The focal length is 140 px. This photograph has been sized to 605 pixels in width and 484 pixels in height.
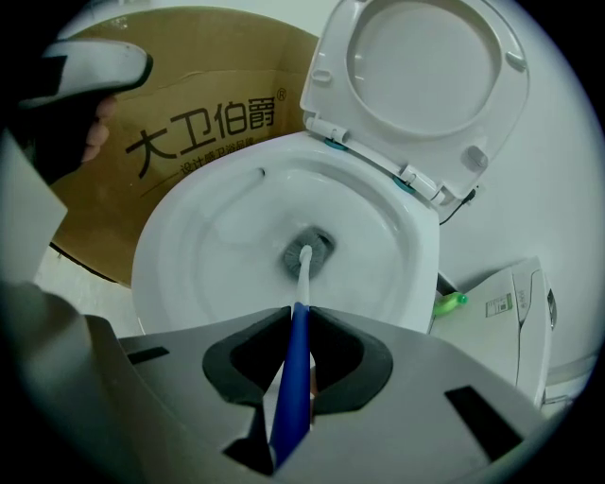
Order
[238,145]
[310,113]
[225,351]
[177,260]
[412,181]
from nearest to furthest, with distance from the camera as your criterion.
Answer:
[225,351]
[177,260]
[412,181]
[310,113]
[238,145]

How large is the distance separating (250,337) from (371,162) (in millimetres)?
320

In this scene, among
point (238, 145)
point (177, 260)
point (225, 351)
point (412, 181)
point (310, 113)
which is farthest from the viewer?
point (238, 145)

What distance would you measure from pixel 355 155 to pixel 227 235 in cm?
28.2

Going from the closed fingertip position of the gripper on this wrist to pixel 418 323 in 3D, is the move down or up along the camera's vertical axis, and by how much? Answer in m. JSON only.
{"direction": "down", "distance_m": 0.029}

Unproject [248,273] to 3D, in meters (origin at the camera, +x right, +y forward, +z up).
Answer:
(-0.093, 0.226, -0.057)

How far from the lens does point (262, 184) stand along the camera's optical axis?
258mm

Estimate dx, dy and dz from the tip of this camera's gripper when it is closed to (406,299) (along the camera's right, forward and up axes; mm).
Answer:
(112, 14, -8)

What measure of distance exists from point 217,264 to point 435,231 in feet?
1.125

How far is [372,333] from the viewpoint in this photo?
2.58 inches

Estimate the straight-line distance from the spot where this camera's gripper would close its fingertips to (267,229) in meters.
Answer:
0.190

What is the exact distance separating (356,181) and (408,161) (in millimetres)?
102

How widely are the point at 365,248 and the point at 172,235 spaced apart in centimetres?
29.5

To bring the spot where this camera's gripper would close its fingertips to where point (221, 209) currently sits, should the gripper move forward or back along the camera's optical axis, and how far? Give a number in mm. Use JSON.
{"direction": "forward", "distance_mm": 95}

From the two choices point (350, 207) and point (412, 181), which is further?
point (350, 207)

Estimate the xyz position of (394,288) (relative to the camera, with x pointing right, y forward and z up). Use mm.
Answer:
(119, 163, -64)

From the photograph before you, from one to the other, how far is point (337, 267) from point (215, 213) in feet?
0.783

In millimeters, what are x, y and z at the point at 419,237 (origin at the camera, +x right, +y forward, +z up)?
(163, 169, 3)

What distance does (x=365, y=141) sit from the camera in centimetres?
22.1

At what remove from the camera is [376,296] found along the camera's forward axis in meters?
0.191

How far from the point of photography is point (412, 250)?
0.166 meters

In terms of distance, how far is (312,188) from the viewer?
30.0cm

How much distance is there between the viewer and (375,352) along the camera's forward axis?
50 mm

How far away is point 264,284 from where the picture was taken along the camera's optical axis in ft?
0.783

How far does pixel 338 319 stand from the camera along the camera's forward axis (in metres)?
0.083

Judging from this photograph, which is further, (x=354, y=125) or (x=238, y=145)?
(x=238, y=145)

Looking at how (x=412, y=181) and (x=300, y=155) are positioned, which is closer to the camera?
(x=412, y=181)
